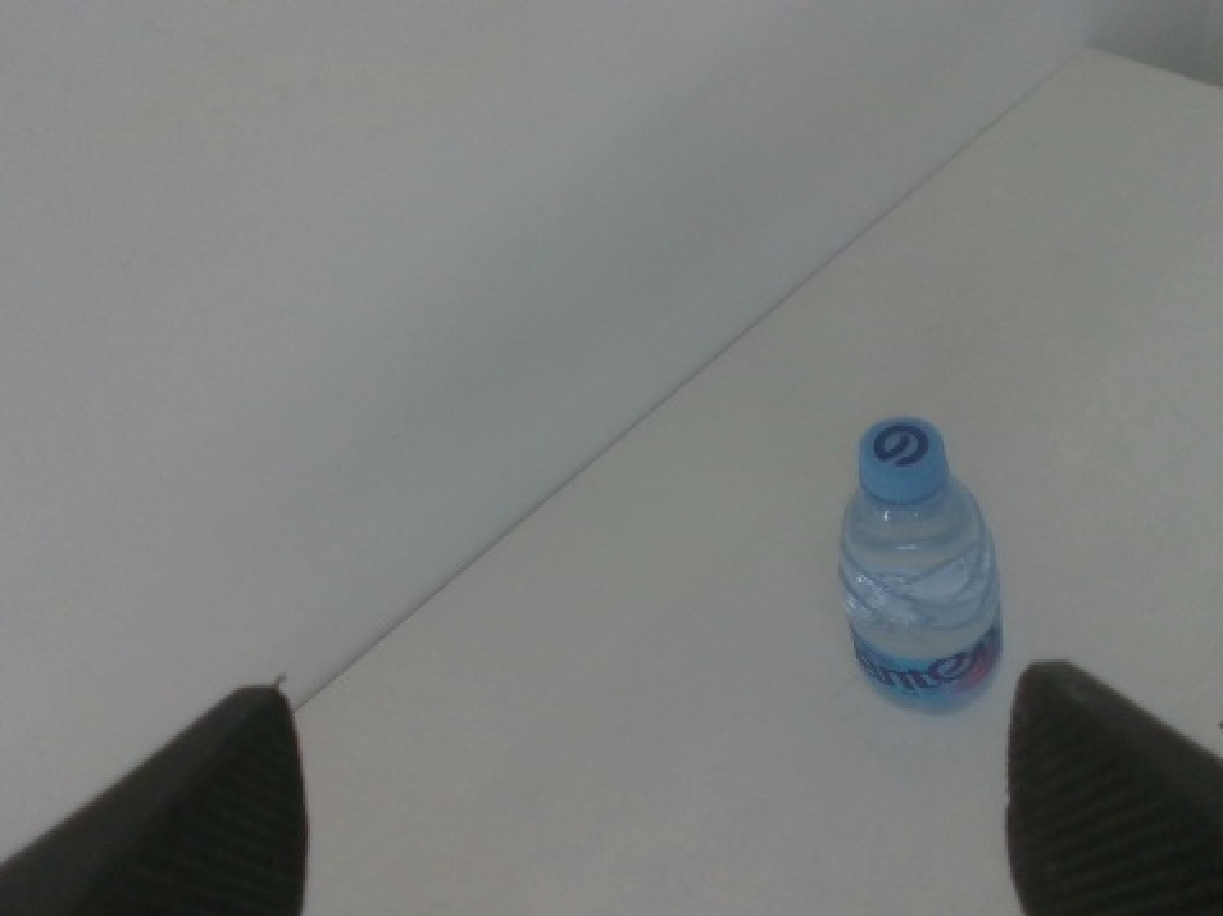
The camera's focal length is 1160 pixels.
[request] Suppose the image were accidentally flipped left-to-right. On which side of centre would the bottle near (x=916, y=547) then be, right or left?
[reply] left
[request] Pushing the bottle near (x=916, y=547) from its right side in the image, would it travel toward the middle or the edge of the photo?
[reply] the middle
